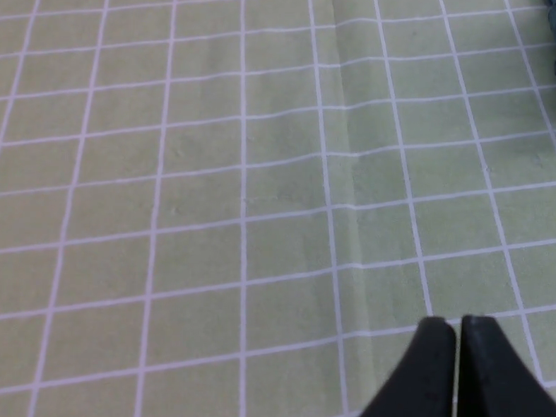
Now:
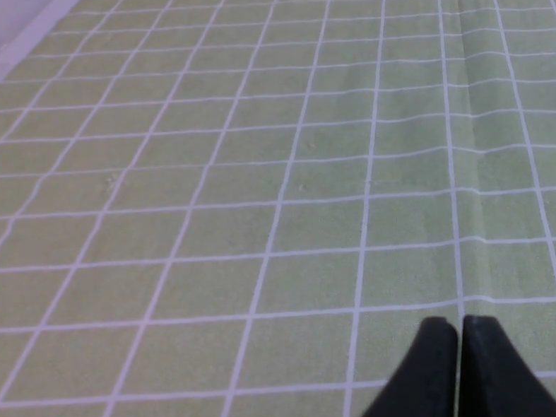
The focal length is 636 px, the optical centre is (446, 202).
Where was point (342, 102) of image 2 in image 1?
[208, 92]
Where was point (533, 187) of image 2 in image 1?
[406, 198]
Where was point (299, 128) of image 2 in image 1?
[163, 130]
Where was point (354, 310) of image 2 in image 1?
[240, 355]
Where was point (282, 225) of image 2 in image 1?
[161, 260]
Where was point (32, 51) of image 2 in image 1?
out of view
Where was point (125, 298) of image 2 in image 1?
[12, 359]
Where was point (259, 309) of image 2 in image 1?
[149, 360]
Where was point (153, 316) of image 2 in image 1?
[44, 377]
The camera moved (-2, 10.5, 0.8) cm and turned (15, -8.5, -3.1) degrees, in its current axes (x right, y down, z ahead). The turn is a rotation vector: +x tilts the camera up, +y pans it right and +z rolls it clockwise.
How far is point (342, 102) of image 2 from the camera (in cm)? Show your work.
Match in image 1: (208, 92)
Lens distortion: small
Corrected for the turn = (208, 92) rotated by (-15, 8.5, 3.1) degrees = (315, 251)
Disparity in y = 251 − 102 = 149 px
Pixels from centre = 251 − 202 = 49 px
Depth = (focal length × move down − pixels from centre × move ahead) ÷ disparity = (636 × 10.5 − 49 × 0.8) ÷ 149 = (6678 − 39.2) ÷ 149 = 6638.8 ÷ 149 = 44.6 cm
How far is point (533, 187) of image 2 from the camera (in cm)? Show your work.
Match in image 1: (406, 198)
Lens distortion: small
Corrected for the turn = (406, 198) rotated by (-15, 8.5, 3.1) degrees = (497, 369)
Disparity in y = 369 − 187 = 182 px
Pixels from centre = 369 − 202 = 167 px
Depth = (focal length × move down − pixels from centre × move ahead) ÷ disparity = (636 × 10.5 − 167 × 0.8) ÷ 182 = (6678 − 133.6) ÷ 182 = 6544.4 ÷ 182 = 36.0 cm
